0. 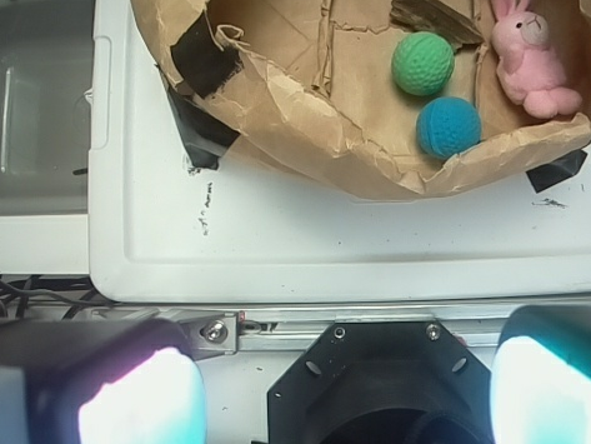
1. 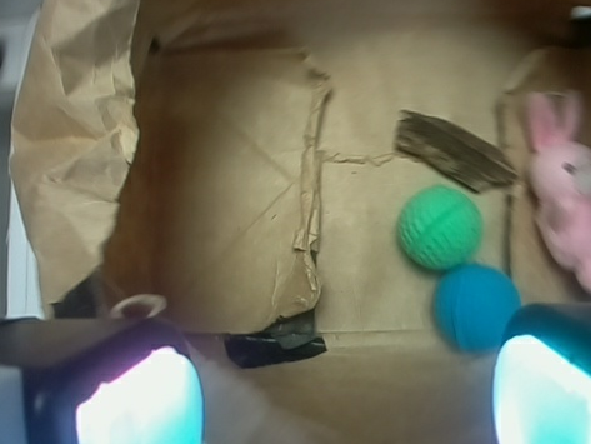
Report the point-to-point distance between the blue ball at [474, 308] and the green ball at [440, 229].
Straight line: 3.9 cm.
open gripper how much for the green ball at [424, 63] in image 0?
That'd be about 3.9 cm.
